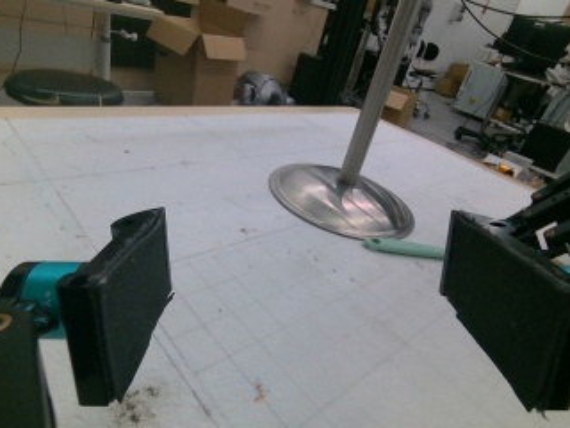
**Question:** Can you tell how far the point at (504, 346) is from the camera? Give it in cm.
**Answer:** 8.0 centimetres

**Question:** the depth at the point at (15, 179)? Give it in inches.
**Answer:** 11.1 inches

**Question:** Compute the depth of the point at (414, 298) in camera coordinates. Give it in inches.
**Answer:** 11.1 inches

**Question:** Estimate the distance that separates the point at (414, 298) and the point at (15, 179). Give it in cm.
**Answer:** 31.0 centimetres

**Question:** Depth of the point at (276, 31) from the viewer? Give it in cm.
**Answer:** 300.4 centimetres

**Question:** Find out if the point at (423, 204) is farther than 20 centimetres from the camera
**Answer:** yes

